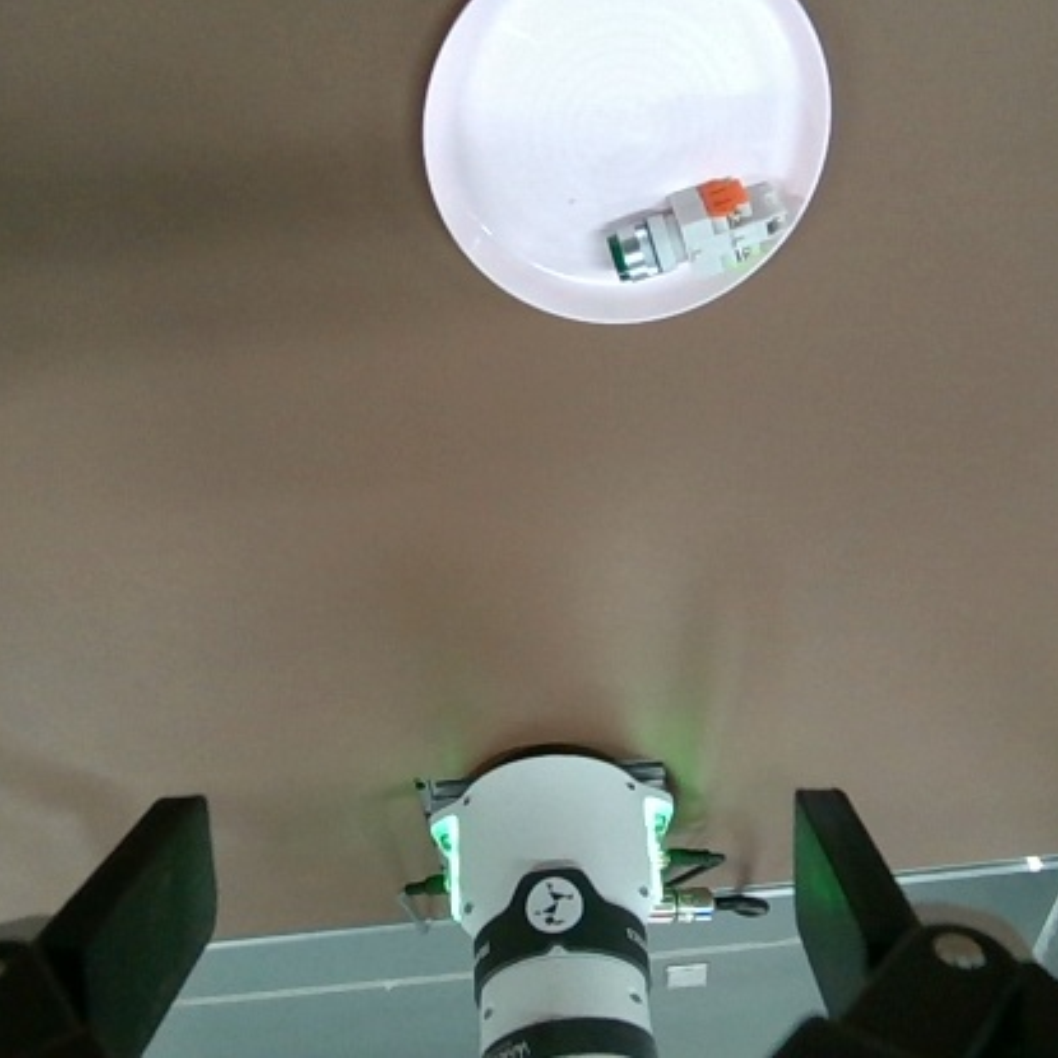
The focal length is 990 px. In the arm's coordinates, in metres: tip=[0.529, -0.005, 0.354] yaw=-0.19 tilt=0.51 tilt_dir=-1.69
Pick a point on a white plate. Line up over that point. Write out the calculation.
White plate: pixel (633, 62)
Spot straight below the gripper: (504, 125)
Offset right in the image: about 0.059 m
Offset up in the image: about 0.027 m
Image right, in the arm's axes = (cos(yaw), sin(yaw)) = (cos(-0.19), sin(-0.19)) = (0.982, -0.189)
Image up, in the arm's axes = (-sin(yaw), cos(yaw)) = (0.189, 0.982)
Move = offset right * image right + offset up * image up = 0.059 * (0.982, -0.189) + 0.027 * (0.189, 0.982) = (0.063, 0.015) m
Goal = tip + move = (0.529, -0.005) + (0.063, 0.015) = (0.592, 0.010) m
Length of the move = sqrt(0.063^2 + 0.015^2) = 0.065 m
Lined up to begin with (within 0.02 m)? 0.065 >= 0.02, so no
